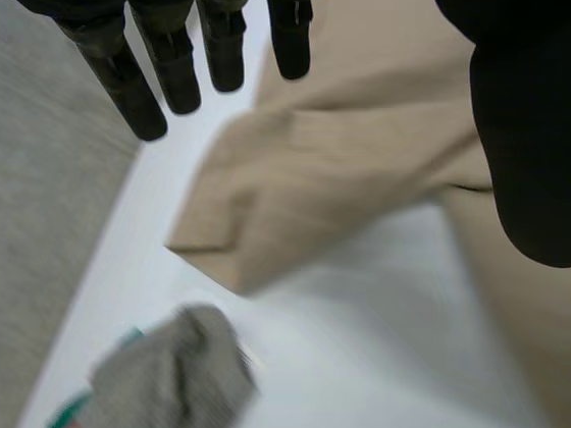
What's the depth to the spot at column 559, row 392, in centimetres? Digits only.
16.3
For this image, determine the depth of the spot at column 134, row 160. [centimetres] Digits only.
67.3
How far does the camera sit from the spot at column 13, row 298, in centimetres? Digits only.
56.6
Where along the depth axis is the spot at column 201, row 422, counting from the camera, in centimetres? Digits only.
26.6
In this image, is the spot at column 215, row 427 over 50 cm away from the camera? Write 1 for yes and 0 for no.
0
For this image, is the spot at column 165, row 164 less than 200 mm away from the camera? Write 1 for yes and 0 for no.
0
